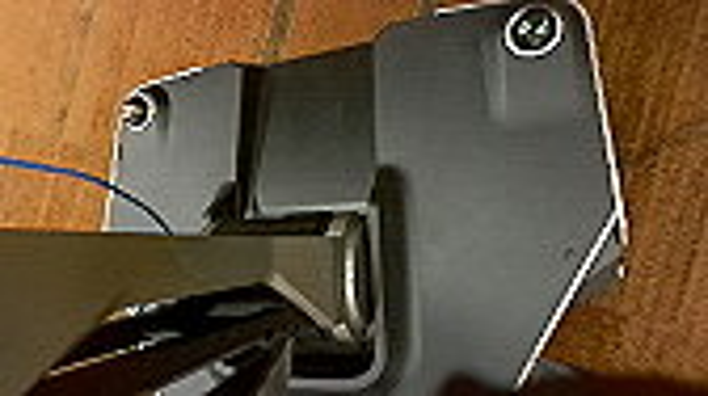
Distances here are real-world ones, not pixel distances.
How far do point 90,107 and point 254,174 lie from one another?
0.78 metres

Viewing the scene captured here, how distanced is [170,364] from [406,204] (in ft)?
0.86

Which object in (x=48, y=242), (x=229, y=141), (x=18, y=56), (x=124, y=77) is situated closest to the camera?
(x=48, y=242)

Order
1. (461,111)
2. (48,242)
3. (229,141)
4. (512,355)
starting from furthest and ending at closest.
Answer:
(229,141)
(461,111)
(512,355)
(48,242)

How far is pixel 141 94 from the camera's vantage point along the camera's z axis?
0.56m

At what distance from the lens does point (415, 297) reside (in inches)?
14.77

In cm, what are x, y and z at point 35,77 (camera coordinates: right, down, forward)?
(-92.4, -35.1, 110.6)

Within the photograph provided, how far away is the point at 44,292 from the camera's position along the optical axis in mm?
140

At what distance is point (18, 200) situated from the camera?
110.2cm

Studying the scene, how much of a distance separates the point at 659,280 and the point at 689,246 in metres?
0.06

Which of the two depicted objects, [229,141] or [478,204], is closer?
[478,204]

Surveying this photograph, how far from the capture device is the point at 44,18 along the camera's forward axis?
111.4 cm

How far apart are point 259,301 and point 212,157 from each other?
283 mm

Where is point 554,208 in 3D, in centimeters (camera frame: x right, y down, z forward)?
(19.4, 1.0, 36.8)

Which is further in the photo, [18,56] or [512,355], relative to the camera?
[18,56]

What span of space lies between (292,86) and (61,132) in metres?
0.89

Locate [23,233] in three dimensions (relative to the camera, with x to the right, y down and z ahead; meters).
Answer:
(-0.121, 0.013, 0.140)

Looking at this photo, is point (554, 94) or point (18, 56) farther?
point (18, 56)

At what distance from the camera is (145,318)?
0.27 metres

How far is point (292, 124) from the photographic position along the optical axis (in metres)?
0.52

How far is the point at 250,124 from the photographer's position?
535mm

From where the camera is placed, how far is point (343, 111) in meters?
0.49
